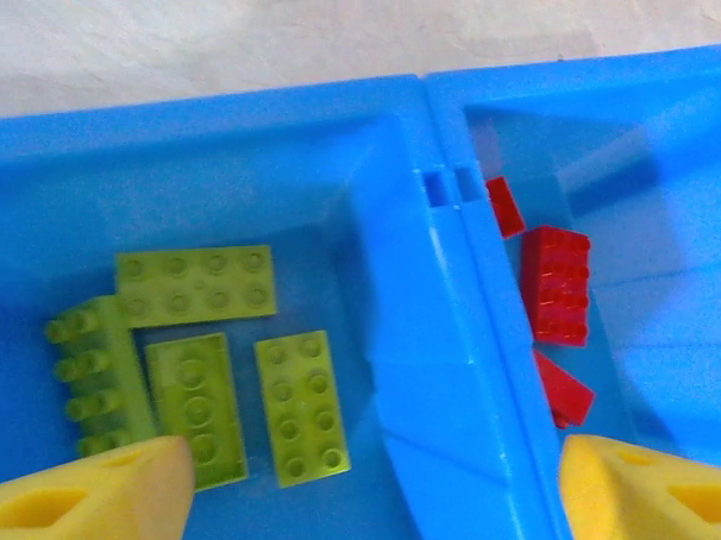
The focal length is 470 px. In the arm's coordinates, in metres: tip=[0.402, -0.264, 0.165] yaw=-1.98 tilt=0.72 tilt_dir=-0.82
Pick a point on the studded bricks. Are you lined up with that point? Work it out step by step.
Studded bricks: pixel (303, 405)
Spot straight below the gripper: (282, 416)
Gap right in the picture: about 0.010 m
Gap up in the picture: about 0.005 m
Picture right, in the arm's axes = (cos(yaw), sin(yaw)) = (cos(-1.98), sin(-1.98)) = (-0.398, -0.917)
Picture up, in the arm's axes = (-sin(yaw), cos(yaw)) = (0.917, -0.398)
Move = gap right * picture right + gap up * picture up = 0.010 * (-0.398, -0.917) + 0.005 * (0.917, -0.398) = (0.001, -0.011) m
Goal = tip + move = (0.402, -0.264) + (0.001, -0.011) = (0.403, -0.275) m
Distance to move = sqrt(0.001^2 + (-0.011)^2) = 0.011 m
Lined up (within 0.02 m)? 0.011 < 0.02, so yes
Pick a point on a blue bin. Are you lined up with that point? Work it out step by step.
Blue bin: pixel (456, 357)
Spot straight below the gripper: (282, 416)
Gap right in the picture: about 0.041 m
Gap up in the picture: about 0.023 m
Picture right, in the arm's axes = (cos(yaw), sin(yaw)) = (cos(-1.98), sin(-1.98)) = (-0.398, -0.917)
Picture up, in the arm's axes = (-sin(yaw), cos(yaw)) = (0.917, -0.398)
Move = gap right * picture right + gap up * picture up = 0.041 * (-0.398, -0.917) + 0.023 * (0.917, -0.398) = (0.005, -0.047) m
Goal = tip + move = (0.402, -0.264) + (0.005, -0.047) = (0.407, -0.311) m
Distance to move = sqrt(0.005^2 + (-0.047)^2) = 0.047 m
Lined up (within 0.02 m)? 0.047 >= 0.02, so no
